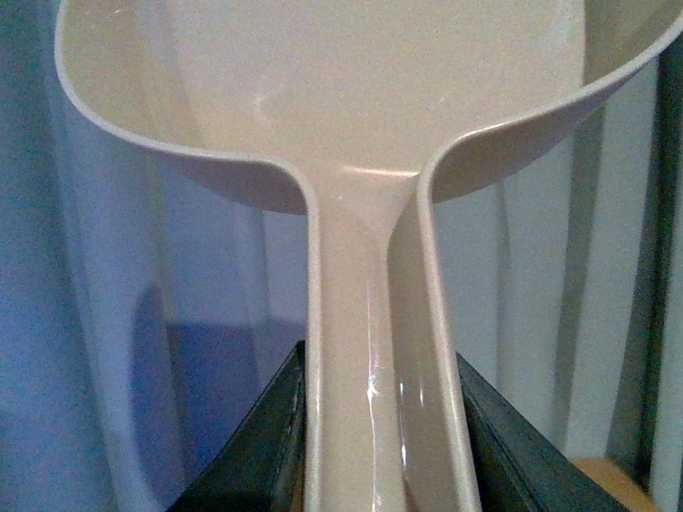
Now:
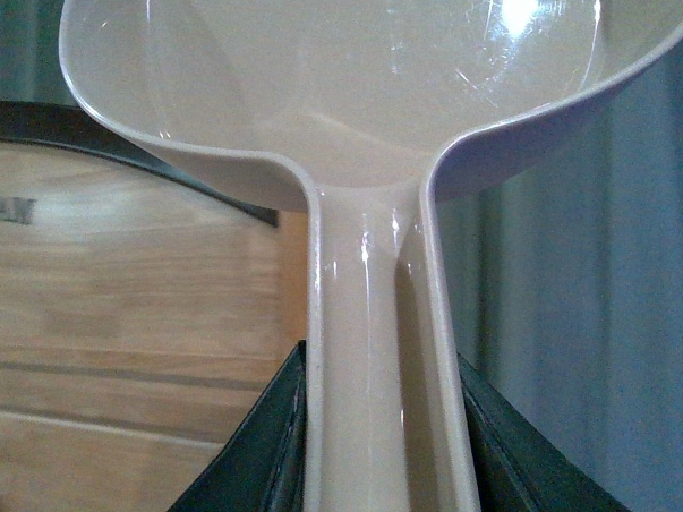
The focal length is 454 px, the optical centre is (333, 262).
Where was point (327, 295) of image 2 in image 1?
moved
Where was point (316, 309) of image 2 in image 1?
moved
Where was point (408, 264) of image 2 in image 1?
moved
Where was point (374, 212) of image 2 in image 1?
moved
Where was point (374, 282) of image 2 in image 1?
moved
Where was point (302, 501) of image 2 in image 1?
on the gripper
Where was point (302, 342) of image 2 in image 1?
on the gripper
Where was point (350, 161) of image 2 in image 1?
moved
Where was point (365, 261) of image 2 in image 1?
moved
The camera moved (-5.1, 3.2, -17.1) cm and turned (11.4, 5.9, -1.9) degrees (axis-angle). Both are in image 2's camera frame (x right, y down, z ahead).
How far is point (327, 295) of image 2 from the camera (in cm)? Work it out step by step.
Match in image 1: it moved, so can't triangulate
Depth by eye: about 9.7 cm
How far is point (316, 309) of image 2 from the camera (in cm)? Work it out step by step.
Match in image 1: it moved, so can't triangulate
Depth by eye: about 8.8 cm
